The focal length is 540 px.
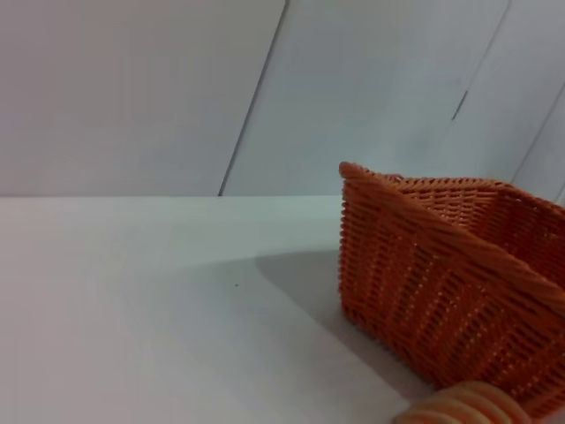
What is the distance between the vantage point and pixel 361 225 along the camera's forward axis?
36.6 centimetres

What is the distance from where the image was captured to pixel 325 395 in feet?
1.056

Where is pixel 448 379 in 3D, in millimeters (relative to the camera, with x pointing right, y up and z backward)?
(108, -104, -341)

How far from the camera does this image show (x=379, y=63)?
0.564 m

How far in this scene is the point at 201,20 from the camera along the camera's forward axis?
0.411 metres

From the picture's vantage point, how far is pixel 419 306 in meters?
0.341

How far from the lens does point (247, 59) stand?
45.8 cm

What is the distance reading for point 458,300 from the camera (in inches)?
12.47

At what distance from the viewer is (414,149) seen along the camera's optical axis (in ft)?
2.276

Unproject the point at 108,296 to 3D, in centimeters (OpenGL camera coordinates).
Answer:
(-10.4, -5.1, -33.3)

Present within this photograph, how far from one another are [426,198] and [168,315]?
25.6 centimetres

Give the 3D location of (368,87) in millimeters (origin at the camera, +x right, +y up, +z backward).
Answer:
(98, 135, -574)

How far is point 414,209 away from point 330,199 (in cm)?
33.9

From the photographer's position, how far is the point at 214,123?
47.3cm

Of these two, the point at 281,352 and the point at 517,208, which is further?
the point at 517,208

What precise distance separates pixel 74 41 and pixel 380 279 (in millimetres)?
260

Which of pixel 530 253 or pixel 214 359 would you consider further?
pixel 530 253

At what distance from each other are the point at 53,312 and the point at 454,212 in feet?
1.193

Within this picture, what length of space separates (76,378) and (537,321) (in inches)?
9.28

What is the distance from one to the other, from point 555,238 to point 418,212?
26.7 centimetres
